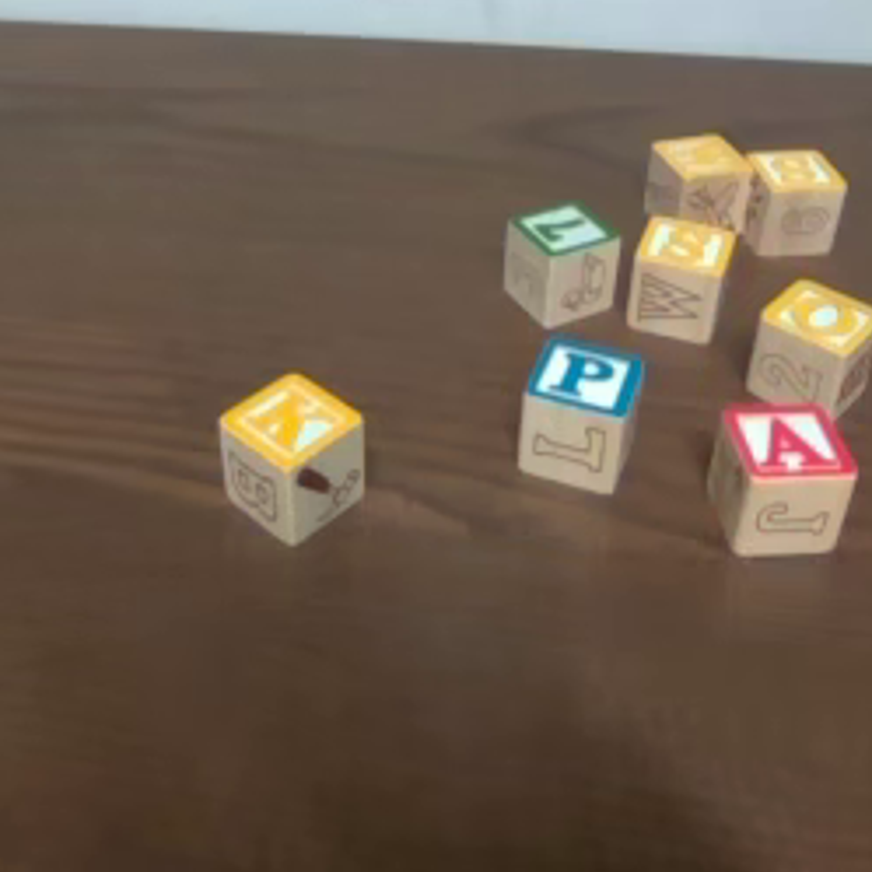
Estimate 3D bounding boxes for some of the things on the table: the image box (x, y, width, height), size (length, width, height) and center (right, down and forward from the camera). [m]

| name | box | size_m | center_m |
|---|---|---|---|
| wooden alphabet block | [707, 406, 151, 151] | [0.031, 0.025, 0.031] | [0.094, 0.014, 0.327] |
| wooden alphabet block | [221, 375, 143, 171] | [0.031, 0.031, 0.031] | [-0.041, 0.008, 0.328] |
| wooden alphabet block | [518, 336, 126, 158] | [0.032, 0.030, 0.031] | [0.044, -0.005, 0.345] |

